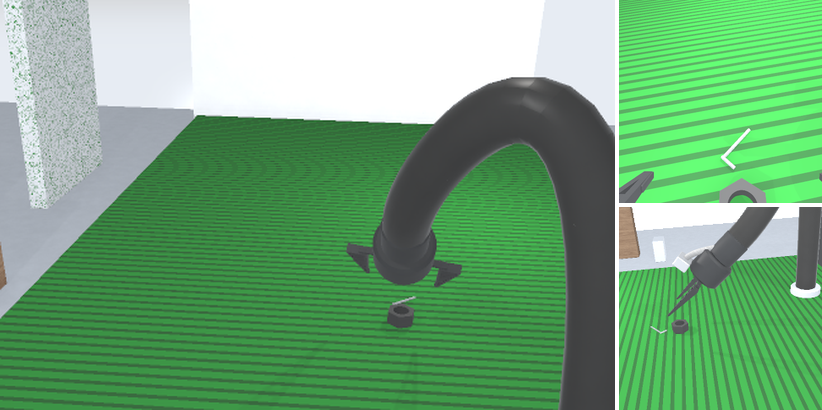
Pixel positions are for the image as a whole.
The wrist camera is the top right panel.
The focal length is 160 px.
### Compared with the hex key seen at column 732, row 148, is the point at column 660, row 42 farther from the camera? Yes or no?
yes

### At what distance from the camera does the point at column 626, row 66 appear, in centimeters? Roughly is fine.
Somewhere near 30 centimeters.

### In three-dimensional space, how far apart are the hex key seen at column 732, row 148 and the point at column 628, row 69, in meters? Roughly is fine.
It comes to 0.25 meters.

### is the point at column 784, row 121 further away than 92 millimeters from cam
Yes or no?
yes

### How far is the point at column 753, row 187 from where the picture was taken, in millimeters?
139 millimeters.

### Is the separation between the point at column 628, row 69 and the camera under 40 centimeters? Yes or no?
yes

